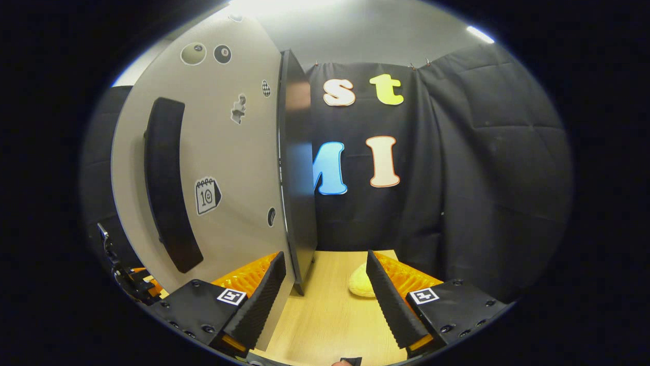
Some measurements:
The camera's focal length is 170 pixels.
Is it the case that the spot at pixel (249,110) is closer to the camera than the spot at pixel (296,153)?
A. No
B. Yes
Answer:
B. Yes
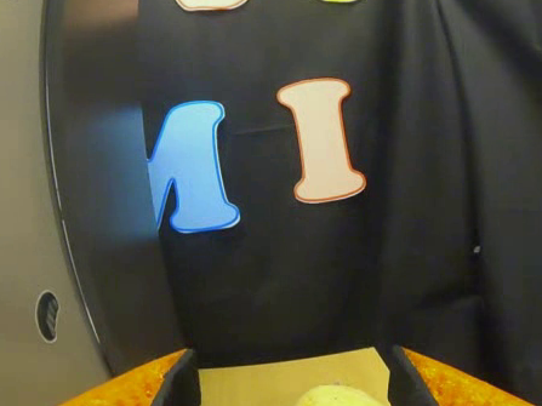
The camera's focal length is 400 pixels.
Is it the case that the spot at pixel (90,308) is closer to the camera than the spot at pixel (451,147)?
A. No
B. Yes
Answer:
B. Yes
